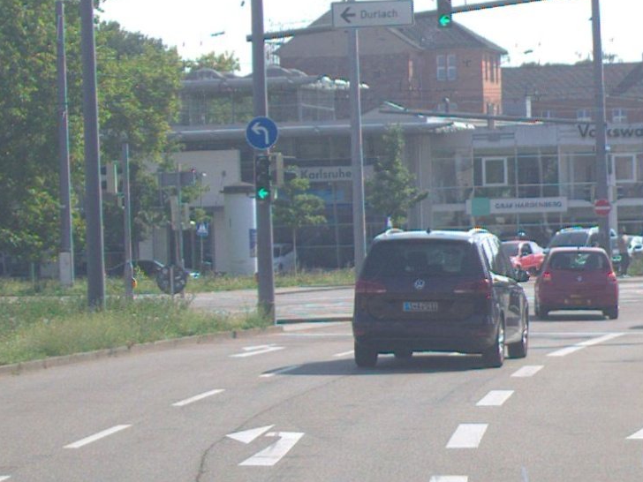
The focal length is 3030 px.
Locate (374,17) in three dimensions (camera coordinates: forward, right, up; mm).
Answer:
(54997, 972, 4036)

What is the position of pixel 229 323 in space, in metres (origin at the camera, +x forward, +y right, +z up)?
(47.73, -1.45, -1.30)

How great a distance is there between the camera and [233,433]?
82.4 feet

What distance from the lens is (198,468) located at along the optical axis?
2122 cm

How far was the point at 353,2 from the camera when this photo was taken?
2149 inches

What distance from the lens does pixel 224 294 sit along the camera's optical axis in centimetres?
5224

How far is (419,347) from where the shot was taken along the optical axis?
124 ft

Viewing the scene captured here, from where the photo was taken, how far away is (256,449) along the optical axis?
23.3 metres

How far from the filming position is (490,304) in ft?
122

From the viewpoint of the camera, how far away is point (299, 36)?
181 feet

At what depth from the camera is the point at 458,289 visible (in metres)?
37.1
